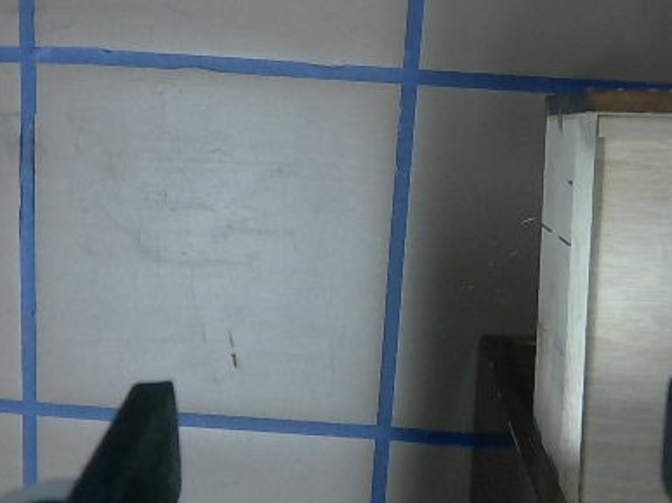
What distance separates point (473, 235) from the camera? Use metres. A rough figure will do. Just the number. 0.52
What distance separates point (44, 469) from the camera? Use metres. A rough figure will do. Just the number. 0.57
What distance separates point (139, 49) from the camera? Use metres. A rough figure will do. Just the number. 0.50
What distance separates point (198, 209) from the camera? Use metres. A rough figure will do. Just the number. 0.52
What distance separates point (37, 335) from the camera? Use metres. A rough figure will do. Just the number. 0.55
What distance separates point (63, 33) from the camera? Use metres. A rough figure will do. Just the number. 0.50
